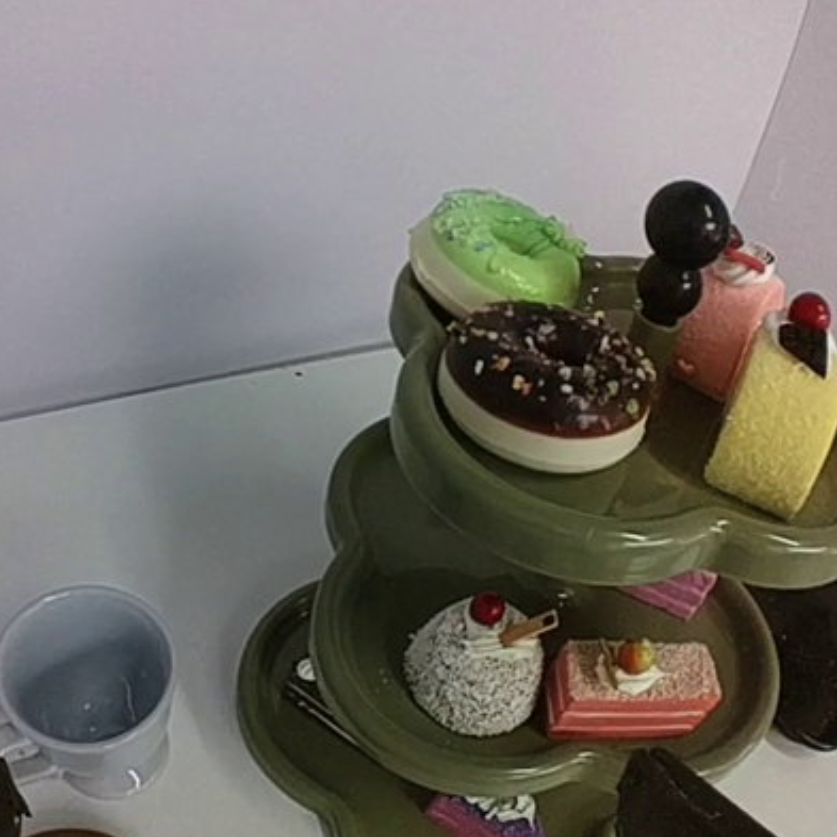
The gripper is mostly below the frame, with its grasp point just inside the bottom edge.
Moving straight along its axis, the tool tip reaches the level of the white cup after 19.9 cm.
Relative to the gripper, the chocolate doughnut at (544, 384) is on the right.
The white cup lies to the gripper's left.
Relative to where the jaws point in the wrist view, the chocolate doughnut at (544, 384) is 1.4 cm up.
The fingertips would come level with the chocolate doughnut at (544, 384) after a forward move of 12.1 cm.
